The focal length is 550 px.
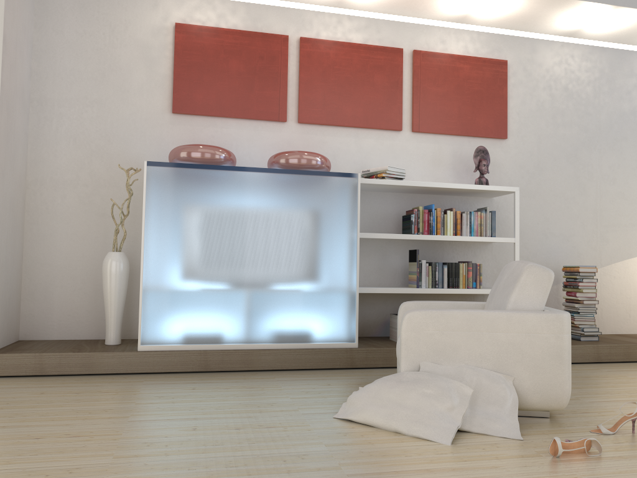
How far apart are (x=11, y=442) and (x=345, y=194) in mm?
2824

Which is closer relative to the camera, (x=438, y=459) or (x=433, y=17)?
(x=438, y=459)

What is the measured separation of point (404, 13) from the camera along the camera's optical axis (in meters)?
5.28

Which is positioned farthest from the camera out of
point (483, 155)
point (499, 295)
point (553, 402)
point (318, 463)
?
point (483, 155)

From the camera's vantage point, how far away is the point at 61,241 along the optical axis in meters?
4.56

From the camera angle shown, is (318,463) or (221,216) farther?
(221,216)

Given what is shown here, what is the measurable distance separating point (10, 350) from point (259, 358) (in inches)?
69.7

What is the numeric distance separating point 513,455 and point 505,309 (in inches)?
36.3

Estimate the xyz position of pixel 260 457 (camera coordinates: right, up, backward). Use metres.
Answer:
(-0.24, -0.91, -2.30)

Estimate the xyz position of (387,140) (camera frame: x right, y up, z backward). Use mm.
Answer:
(659, 937, -5243)

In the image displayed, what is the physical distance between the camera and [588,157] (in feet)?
18.8

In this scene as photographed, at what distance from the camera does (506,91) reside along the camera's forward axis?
18.1 ft

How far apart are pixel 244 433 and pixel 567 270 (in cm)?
386

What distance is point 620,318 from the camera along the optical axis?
573cm

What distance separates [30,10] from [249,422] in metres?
3.81

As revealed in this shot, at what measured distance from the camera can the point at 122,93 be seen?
4720 millimetres

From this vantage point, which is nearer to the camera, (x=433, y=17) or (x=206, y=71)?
(x=206, y=71)

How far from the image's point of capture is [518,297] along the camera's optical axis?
307 cm

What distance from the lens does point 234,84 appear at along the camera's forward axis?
16.1 ft

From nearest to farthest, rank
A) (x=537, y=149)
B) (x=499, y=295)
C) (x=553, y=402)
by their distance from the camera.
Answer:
(x=553, y=402)
(x=499, y=295)
(x=537, y=149)

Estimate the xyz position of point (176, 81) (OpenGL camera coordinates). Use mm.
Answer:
(-1228, 1369, -4788)

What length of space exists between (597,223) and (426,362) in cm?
368

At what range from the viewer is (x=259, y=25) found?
5.01 m
